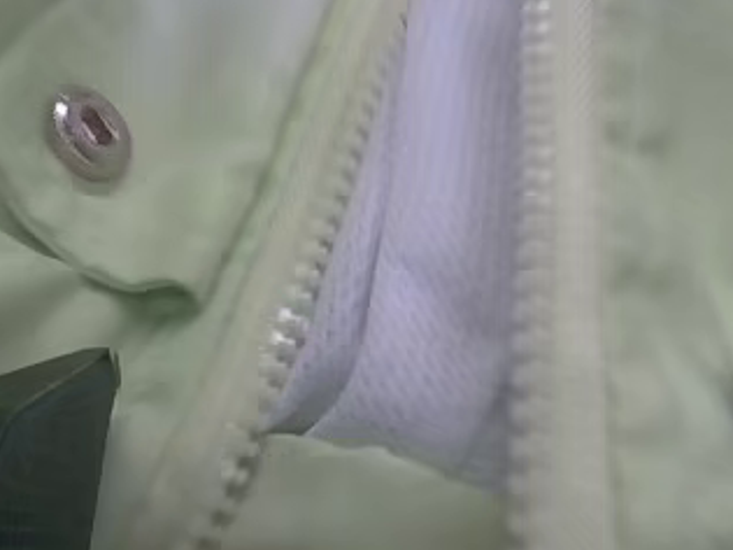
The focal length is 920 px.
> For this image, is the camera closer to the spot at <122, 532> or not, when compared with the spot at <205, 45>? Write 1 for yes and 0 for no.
1
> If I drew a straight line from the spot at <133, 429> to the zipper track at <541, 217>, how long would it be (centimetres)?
4.8
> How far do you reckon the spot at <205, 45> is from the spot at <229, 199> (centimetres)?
2.3
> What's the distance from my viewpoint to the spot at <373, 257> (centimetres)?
10.5
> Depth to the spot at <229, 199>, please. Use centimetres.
10.8
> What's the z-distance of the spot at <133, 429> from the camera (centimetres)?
9.6
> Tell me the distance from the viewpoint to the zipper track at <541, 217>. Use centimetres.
9.5
